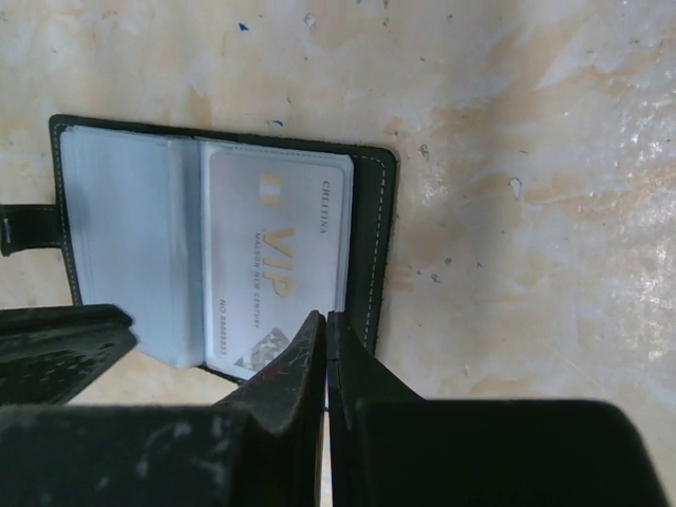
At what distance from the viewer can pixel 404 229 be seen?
15.5 centimetres

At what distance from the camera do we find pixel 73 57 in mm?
190

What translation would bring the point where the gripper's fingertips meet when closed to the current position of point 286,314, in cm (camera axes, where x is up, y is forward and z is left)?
(-0.1, 2.3, 1.6)

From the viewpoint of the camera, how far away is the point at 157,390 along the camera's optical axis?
0.743 feet

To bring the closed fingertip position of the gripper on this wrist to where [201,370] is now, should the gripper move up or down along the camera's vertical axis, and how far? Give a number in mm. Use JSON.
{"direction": "down", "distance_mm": 32}

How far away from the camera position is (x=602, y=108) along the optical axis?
0.124 m

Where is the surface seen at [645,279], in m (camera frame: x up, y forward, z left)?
(-0.008, 0.131, -0.090)

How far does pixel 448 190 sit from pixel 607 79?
5.2 cm

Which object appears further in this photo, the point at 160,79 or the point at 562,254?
the point at 160,79

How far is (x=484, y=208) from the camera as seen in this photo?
14.4 cm

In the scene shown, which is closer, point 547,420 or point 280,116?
point 547,420

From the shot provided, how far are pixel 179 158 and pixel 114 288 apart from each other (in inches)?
2.84

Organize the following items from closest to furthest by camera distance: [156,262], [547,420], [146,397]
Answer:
[547,420] → [156,262] → [146,397]

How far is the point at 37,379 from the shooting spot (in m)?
0.131

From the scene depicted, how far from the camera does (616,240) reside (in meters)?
0.132

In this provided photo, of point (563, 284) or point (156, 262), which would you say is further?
point (156, 262)

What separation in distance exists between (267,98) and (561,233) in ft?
0.352

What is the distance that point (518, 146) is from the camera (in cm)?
13.5

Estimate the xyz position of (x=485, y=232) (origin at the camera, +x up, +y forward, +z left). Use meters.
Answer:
(0.007, 0.146, -0.047)

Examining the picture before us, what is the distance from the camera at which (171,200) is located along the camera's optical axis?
17.5 centimetres

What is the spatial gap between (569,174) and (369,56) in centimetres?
7.1

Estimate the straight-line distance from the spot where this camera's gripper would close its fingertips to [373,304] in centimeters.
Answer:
2.1

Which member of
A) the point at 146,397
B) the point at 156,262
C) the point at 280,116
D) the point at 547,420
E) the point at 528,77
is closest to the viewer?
the point at 547,420

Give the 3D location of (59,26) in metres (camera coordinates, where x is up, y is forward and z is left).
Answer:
(0.094, 0.189, 0.115)

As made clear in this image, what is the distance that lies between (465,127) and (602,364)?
0.086 metres

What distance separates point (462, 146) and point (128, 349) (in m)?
0.126

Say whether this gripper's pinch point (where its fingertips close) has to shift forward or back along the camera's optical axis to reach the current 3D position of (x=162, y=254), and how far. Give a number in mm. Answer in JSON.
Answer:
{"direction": "forward", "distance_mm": 36}
